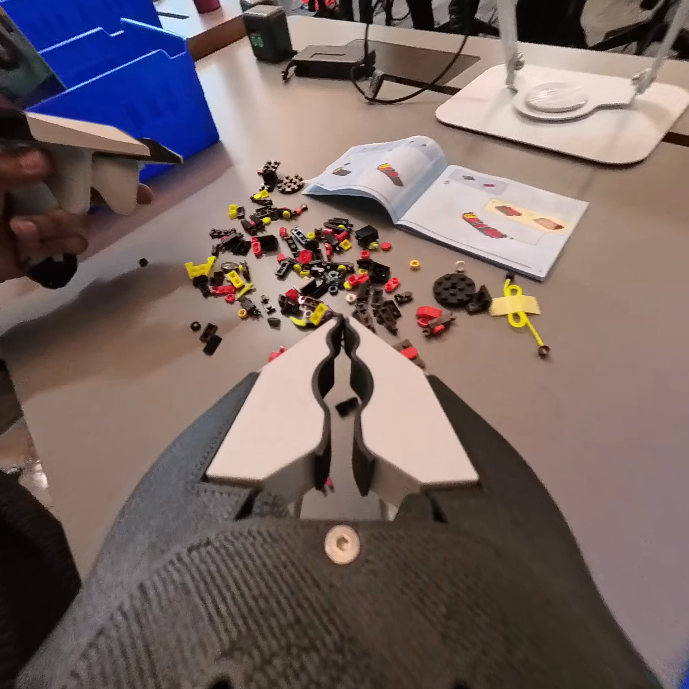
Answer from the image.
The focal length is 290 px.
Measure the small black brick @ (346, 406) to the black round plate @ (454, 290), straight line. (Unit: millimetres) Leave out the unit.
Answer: 122
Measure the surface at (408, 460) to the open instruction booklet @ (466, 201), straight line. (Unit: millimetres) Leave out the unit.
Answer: 285
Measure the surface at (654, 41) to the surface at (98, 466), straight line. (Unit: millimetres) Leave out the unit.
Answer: 2730
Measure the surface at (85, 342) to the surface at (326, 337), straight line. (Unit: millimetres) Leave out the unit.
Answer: 271
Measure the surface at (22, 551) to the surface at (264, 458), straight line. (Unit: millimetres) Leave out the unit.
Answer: 206
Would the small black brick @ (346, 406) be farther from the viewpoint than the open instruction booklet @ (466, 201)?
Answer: no
